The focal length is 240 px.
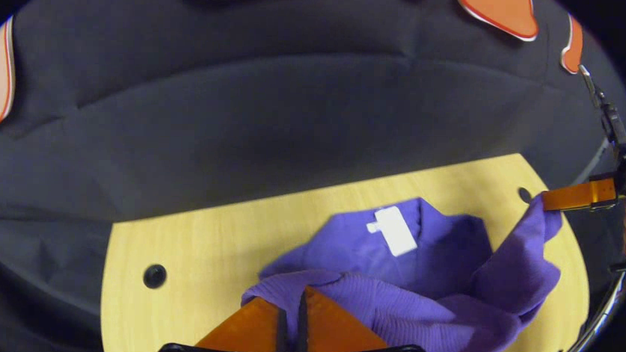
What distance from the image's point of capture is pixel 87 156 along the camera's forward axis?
0.227 metres

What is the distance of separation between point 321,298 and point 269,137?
249 millimetres

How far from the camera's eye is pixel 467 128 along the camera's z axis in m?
0.403

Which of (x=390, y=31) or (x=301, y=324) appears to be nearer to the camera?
(x=301, y=324)

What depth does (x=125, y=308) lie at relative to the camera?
0.921 ft

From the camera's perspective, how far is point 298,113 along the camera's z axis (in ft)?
0.952

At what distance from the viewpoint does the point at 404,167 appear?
0.495 m

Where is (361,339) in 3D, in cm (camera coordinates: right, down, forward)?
(2.3, 7.8, 7.8)

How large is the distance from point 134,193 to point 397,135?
1.538 ft

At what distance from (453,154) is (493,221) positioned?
205mm

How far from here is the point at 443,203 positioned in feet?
1.548

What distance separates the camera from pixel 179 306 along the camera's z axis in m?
0.307

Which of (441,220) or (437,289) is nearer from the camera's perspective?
(437,289)

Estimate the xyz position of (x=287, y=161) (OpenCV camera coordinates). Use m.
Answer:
(-0.040, -0.027, 0.375)

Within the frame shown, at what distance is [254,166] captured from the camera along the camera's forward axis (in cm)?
36.6

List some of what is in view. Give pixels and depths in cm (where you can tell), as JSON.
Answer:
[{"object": "worktop", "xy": [185, 249], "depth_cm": 38.6}, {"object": "purple garment", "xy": [410, 287]}]

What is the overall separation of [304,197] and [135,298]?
0.418 metres

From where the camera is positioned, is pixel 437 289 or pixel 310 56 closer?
pixel 310 56
